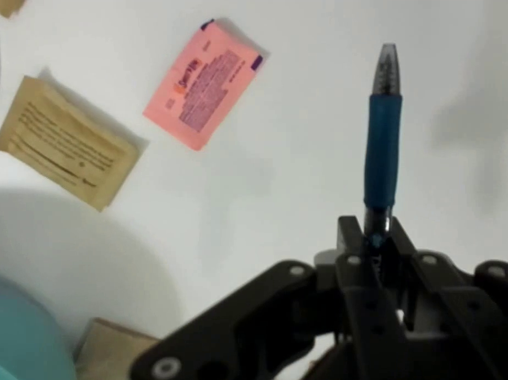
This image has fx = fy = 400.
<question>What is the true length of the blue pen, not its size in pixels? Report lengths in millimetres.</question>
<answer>About 73 millimeters.</answer>
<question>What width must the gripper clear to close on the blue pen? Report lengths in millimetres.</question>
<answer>About 11 millimeters.</answer>
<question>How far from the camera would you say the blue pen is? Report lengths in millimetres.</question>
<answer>About 134 millimeters.</answer>
